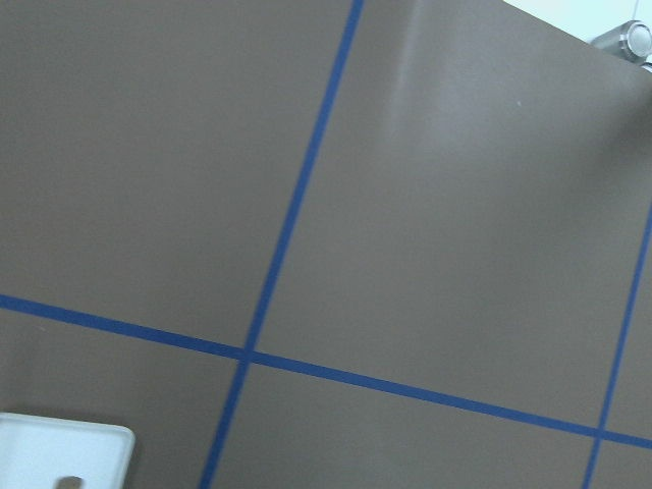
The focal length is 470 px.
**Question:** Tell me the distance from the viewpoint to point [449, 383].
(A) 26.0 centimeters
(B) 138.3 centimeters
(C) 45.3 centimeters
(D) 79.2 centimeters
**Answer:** (C)

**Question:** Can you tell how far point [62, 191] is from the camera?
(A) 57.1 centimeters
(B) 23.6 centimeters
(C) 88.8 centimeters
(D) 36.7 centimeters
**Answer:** (D)

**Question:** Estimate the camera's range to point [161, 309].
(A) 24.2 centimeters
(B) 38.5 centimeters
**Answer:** (B)

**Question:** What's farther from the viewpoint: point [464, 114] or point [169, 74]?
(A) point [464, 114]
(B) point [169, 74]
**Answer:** (A)

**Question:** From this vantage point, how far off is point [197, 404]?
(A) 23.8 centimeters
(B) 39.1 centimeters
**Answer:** (B)

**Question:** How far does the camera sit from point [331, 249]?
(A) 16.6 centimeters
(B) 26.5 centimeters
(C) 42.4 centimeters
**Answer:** (C)

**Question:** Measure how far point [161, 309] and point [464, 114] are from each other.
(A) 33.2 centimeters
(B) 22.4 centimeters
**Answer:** (A)

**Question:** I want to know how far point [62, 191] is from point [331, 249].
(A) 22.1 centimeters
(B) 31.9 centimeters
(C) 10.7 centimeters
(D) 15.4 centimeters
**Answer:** (A)

